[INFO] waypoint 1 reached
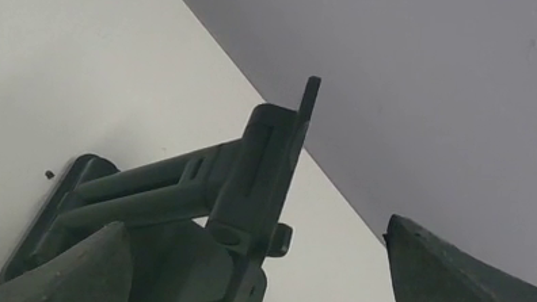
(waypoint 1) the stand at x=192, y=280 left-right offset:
left by 3.2 centimetres
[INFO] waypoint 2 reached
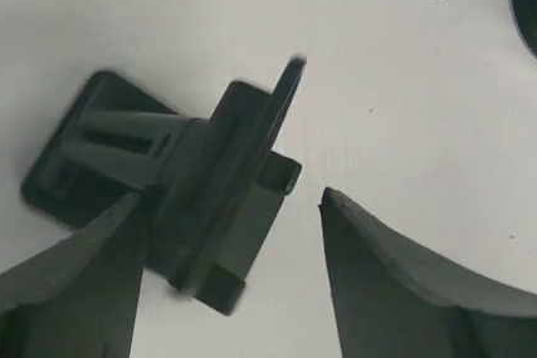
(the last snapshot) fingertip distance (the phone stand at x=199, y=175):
1.4 centimetres
